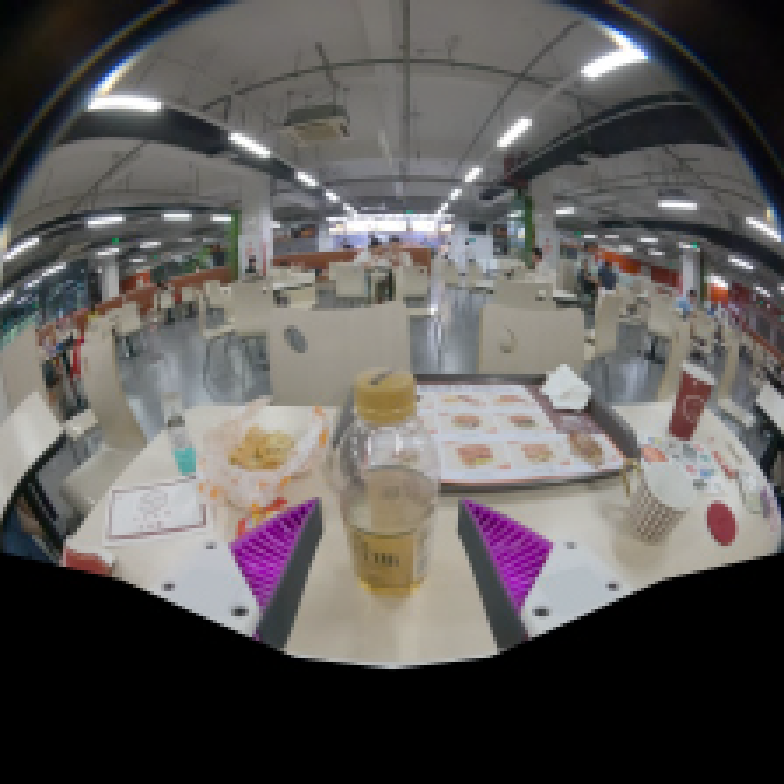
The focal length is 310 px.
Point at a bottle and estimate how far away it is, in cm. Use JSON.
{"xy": [386, 470], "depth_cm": 14.2}
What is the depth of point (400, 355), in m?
0.719
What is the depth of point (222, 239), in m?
6.241
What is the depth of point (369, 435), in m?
0.148
